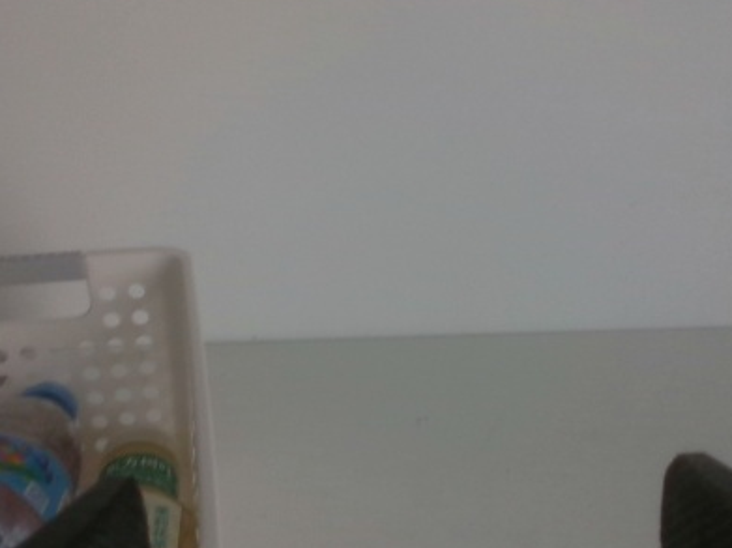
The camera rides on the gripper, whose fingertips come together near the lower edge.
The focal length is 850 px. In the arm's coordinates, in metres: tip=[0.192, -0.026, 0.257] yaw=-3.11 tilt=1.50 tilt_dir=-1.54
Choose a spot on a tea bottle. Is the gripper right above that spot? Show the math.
Tea bottle: at (158, 483)
Where the gripper would land: below the picture
Gap right in the picture ≈ -0.114 m
Gap up in the picture ≈ 0.274 m
Picture right, in the arm's axes = (cos(yaw), sin(yaw)) = (cos(-3.11), sin(-3.11)) = (-1.000, -0.032)
Picture up, in the arm's axes = (-sin(yaw), cos(yaw)) = (0.032, -1.000)
Move = gap right * picture right + gap up * picture up = -0.114 * (-1.000, -0.032) + 0.274 * (0.032, -1.000) = (0.123, -0.270) m
New position = tip + move = (0.192, -0.026) + (0.123, -0.270) = (0.315, -0.296) m
Length of the move = sqrt(0.123^2 + (-0.270)^2) = 0.297 m
Lined up (within 0.02 m)? 0.297 >= 0.02, so no
